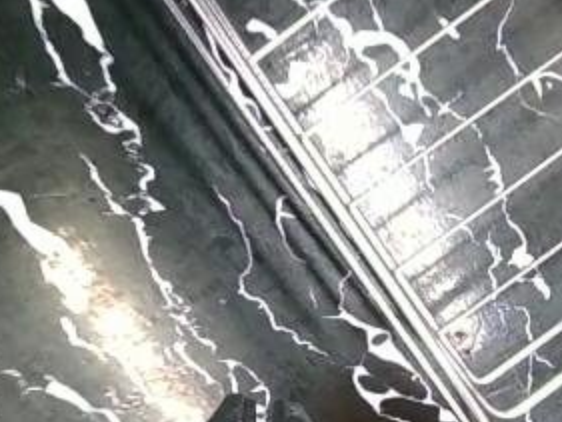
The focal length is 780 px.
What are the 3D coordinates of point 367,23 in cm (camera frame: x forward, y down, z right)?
(29.1, -6.7, 3.1)

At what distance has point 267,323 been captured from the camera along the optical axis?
0.304 m

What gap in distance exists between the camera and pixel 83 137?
0.282 m

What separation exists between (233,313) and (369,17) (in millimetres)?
120

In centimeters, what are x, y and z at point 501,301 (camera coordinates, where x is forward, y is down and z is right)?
(31.9, 3.7, 9.0)

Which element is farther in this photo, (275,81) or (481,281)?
(481,281)

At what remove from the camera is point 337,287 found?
0.307 meters

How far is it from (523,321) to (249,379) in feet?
0.383

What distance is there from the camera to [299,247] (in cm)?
30.1

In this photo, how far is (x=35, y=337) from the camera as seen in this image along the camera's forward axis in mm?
290

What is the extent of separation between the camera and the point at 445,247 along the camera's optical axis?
0.311 meters

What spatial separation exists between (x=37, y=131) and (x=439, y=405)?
0.193m

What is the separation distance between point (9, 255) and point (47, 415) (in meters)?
0.065

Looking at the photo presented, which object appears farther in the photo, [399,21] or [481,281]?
[481,281]

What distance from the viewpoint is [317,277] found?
1.000 feet

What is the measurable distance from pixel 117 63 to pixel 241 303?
99 mm

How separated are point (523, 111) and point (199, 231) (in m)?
0.133

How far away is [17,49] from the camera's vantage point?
274mm

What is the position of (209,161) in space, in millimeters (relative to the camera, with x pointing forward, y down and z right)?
(291, -18, -26)

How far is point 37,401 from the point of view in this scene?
0.295 meters
